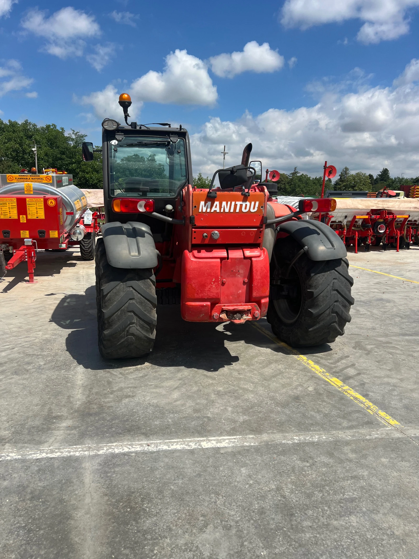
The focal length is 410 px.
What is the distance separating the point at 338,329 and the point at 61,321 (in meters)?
3.87

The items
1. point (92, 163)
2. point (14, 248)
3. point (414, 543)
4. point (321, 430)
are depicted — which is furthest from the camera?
point (92, 163)

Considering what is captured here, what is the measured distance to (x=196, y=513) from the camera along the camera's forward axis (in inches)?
93.4

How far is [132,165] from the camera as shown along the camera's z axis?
217 inches

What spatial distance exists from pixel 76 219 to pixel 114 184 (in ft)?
20.4

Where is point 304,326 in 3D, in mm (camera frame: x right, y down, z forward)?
(1057, 517, 4586)

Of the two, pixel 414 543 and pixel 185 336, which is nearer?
pixel 414 543

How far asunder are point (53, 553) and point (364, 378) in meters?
3.19

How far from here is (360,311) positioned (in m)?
6.88

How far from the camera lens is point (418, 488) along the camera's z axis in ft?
8.54

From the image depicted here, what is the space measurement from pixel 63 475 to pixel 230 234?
2.57 metres

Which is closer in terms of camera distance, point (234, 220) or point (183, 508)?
point (183, 508)

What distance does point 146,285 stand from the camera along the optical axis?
419 cm

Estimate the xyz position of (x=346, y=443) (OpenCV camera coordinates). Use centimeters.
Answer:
(101, 121, 305)

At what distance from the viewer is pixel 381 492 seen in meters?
2.57

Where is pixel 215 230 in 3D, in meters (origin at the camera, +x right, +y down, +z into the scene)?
(0.06, -0.49, 4.13)

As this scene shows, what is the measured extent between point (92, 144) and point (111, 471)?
4.63m

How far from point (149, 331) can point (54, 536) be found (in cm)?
217

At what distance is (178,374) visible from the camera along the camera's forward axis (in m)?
4.21

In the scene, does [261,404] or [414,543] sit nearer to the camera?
[414,543]

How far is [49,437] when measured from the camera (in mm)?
3074

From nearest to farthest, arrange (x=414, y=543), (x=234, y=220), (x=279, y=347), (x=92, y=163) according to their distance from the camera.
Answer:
(x=414, y=543) → (x=234, y=220) → (x=279, y=347) → (x=92, y=163)

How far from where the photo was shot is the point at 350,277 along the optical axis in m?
4.65
